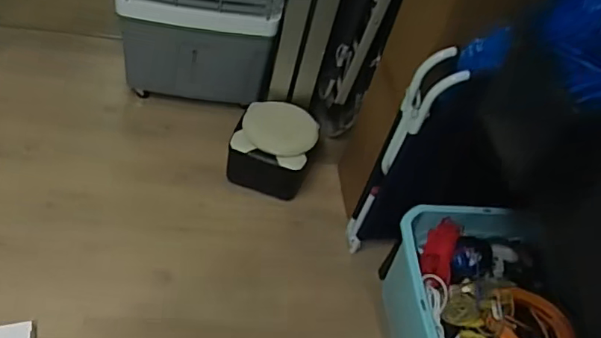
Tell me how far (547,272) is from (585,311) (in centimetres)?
17.4

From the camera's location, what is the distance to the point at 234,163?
5.871 feet

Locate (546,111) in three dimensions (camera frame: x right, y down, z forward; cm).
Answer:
(42.8, -10.0, 97.8)

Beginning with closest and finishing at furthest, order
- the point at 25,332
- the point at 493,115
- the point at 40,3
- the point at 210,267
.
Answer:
the point at 493,115 → the point at 25,332 → the point at 210,267 → the point at 40,3

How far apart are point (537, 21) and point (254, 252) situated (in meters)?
1.02

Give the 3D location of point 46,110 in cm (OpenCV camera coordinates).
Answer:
(-98.6, -22.8, 192.9)

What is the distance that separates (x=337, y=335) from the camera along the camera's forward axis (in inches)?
61.98

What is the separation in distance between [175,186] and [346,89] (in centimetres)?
68.9

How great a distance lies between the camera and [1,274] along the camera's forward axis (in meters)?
1.46

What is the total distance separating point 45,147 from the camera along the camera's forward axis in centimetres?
180.1

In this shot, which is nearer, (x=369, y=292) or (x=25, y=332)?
(x=25, y=332)

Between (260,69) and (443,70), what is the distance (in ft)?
2.49

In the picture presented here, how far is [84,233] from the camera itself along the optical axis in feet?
5.16

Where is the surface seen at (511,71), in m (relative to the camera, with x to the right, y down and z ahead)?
(0.401, -0.187, 1.070)

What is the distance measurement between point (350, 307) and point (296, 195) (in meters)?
0.43

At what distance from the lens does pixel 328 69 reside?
183.9cm

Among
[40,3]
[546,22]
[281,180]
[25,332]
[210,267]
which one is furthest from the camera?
[40,3]

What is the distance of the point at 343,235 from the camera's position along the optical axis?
1821 mm

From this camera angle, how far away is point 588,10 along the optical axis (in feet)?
2.89

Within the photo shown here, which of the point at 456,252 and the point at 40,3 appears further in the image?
the point at 40,3

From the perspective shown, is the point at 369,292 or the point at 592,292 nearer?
the point at 592,292

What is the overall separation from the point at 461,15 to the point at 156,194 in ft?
3.47

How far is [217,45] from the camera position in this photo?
5.933 ft
